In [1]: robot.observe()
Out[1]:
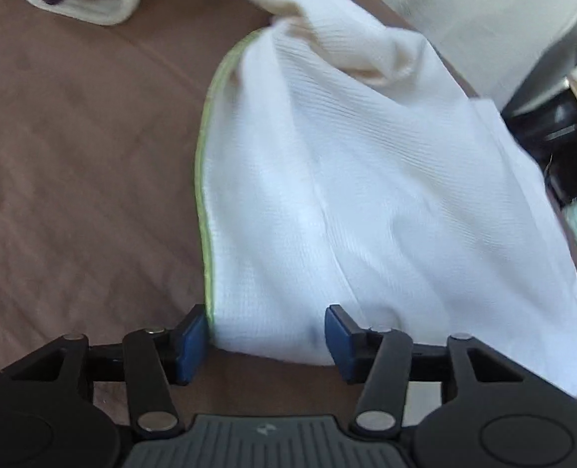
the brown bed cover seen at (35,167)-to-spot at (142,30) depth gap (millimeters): 59
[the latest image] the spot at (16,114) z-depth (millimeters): 122
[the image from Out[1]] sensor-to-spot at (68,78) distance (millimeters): 143
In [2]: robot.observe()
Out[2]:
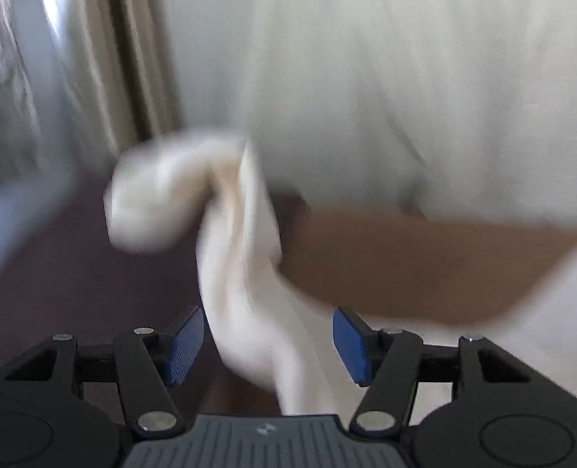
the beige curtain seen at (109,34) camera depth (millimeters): 750
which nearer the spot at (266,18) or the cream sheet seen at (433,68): cream sheet seen at (433,68)
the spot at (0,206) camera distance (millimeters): 643
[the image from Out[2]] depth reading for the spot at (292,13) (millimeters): 569
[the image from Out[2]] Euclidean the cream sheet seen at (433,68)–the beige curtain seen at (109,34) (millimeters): 752
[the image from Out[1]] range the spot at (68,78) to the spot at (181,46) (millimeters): 76
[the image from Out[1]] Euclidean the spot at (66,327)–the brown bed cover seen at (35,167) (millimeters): 66
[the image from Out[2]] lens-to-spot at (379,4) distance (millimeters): 503
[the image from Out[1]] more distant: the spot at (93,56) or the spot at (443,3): spot at (443,3)
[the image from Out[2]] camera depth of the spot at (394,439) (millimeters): 59
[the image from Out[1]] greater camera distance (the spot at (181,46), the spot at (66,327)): spot at (181,46)
